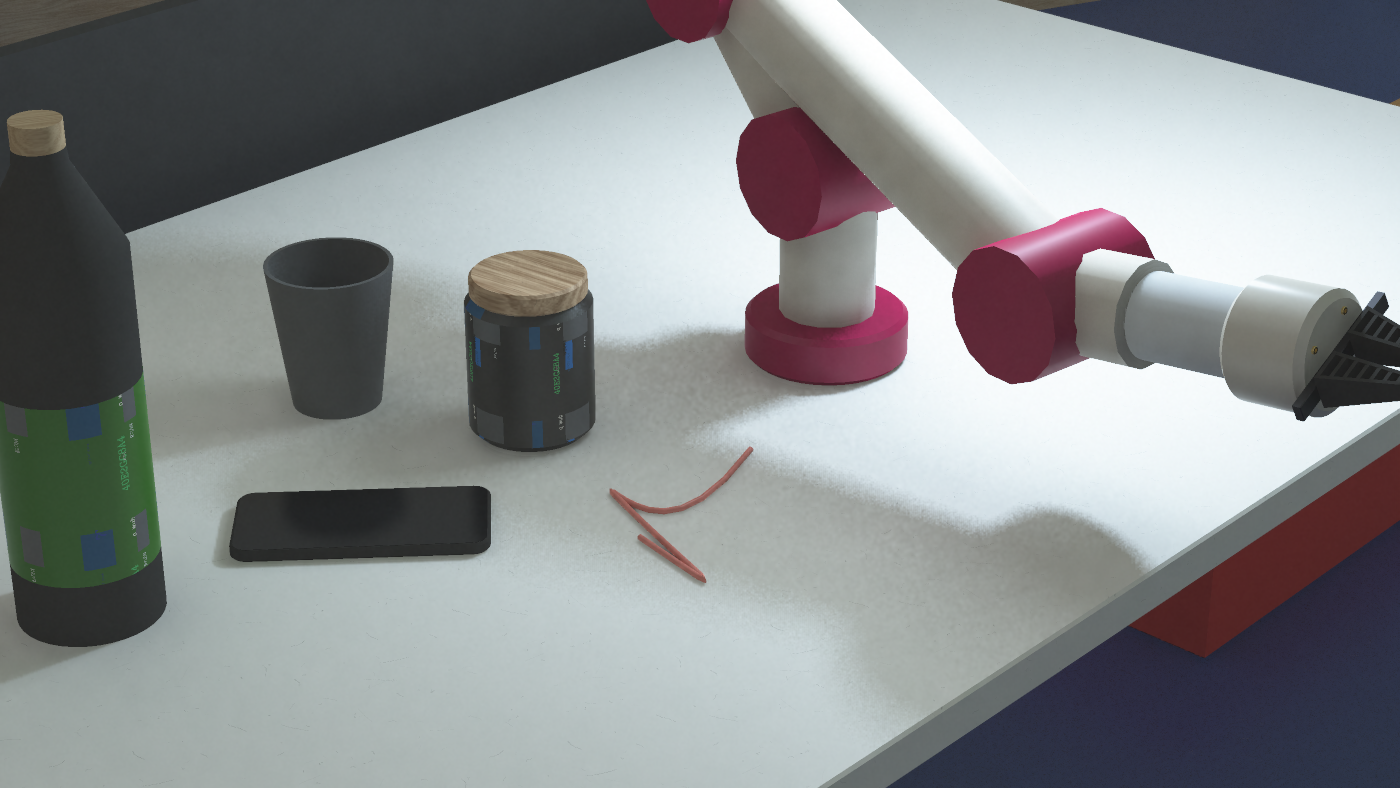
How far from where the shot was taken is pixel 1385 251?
2.086 meters

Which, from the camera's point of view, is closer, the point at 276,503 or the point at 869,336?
the point at 276,503

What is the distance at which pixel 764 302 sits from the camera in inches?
75.45

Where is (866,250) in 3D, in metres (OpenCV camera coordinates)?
(0.116, -0.100, 1.865)

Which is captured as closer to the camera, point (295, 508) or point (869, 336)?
point (295, 508)

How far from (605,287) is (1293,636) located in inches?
60.10

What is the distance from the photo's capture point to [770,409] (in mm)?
1842

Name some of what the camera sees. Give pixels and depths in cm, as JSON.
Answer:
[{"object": "bottle", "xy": [72, 405], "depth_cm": 149.8}, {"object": "phone", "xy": [361, 523], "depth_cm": 168.2}]

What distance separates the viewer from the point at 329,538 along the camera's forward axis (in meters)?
1.665

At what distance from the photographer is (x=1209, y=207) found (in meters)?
2.166

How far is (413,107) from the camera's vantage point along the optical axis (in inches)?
93.41

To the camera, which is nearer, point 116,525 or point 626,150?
point 116,525

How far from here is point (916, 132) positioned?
1.730 m

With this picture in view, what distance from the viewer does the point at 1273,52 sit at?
5.201 m

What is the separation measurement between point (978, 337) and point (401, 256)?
0.574m

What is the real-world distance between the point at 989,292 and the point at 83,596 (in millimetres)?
575

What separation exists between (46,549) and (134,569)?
2.08 inches

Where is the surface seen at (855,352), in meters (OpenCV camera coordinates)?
(0.108, -0.029, 1.863)
